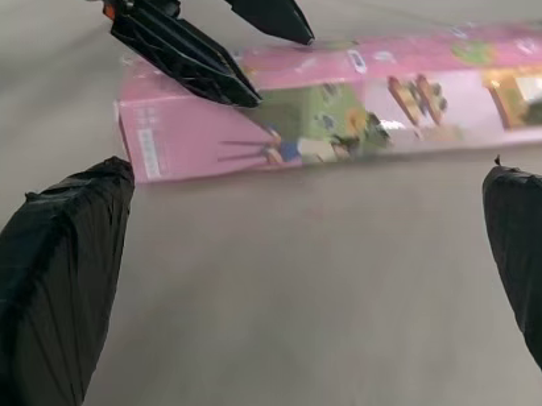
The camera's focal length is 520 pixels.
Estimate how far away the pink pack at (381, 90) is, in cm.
27.1
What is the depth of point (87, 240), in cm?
7.6
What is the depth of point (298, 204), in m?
0.26
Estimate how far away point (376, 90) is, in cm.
25.4
